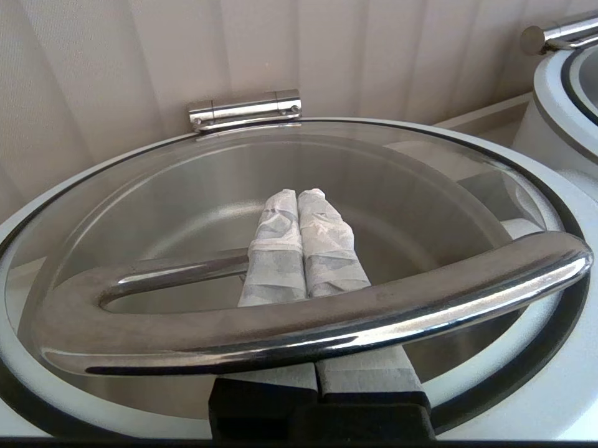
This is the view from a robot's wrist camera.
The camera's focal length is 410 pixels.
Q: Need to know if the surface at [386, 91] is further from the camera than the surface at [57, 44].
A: yes
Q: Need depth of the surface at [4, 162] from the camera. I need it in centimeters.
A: ~36.0cm
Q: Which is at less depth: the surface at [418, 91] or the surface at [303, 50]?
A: the surface at [303, 50]
